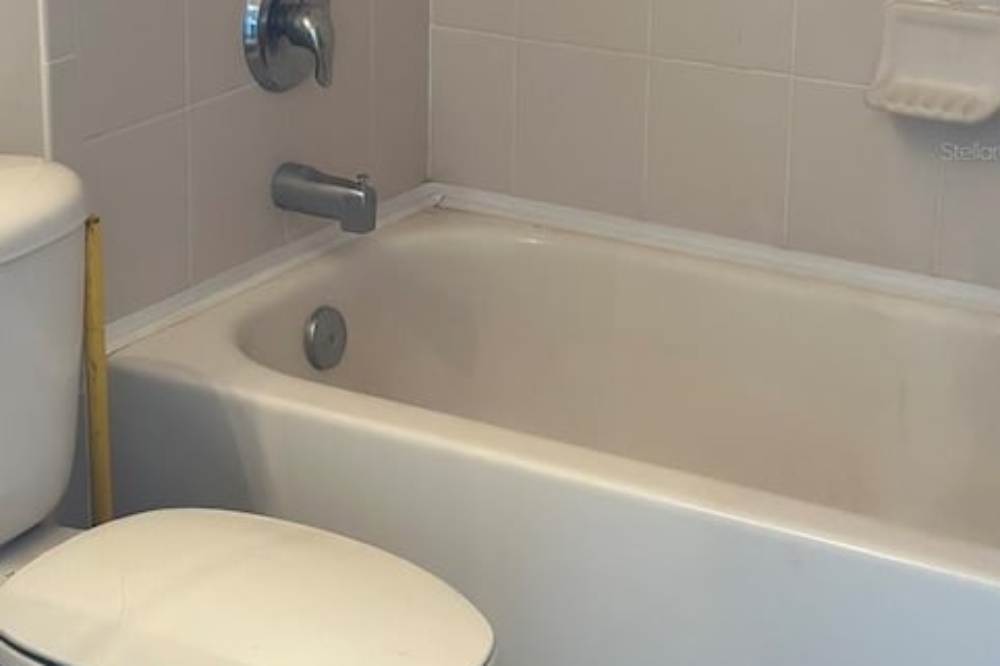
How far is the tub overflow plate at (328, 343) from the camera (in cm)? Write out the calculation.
Edge pixels: (325, 304), (325, 373)
Actual size ≈ 8.4 cm
Size in pixels = 373 - 304 = 69 px
Focal length ≈ 2160 px
Depth = focal length * actual size / size in pixels = 2160 * 8.4 / 69 = 263.0 cm
